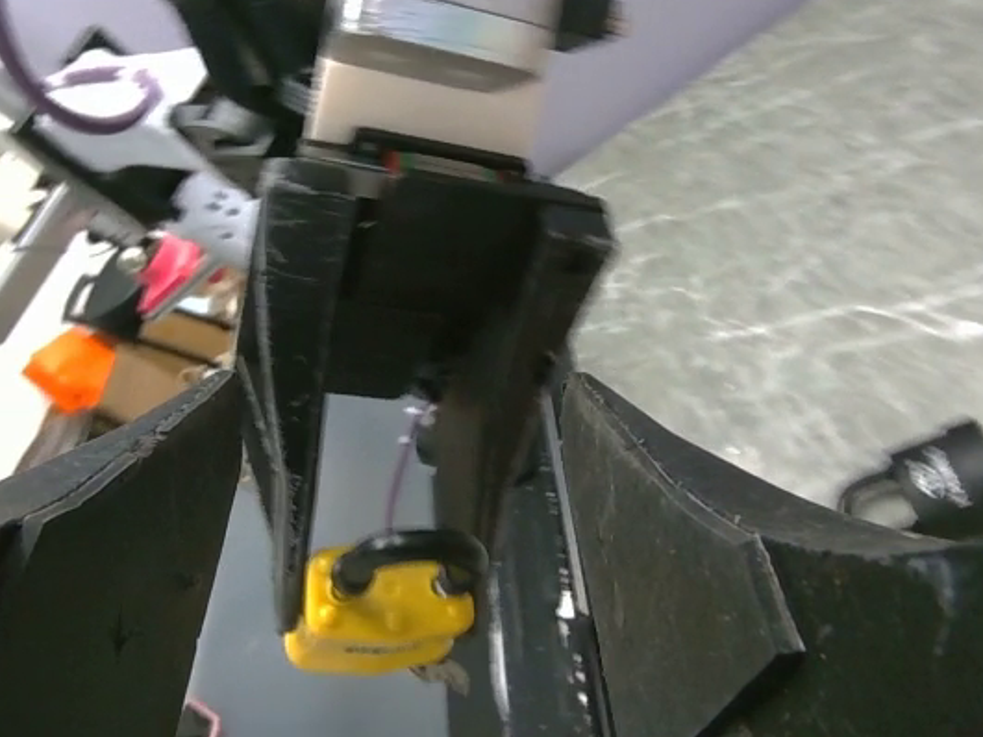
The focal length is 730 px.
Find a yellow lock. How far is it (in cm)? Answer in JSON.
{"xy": [400, 626], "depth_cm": 18.6}
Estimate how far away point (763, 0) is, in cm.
72.3
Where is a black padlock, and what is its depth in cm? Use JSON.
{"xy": [952, 474], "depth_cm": 37.8}
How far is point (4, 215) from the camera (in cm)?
279.9
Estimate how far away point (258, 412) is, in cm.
19.3
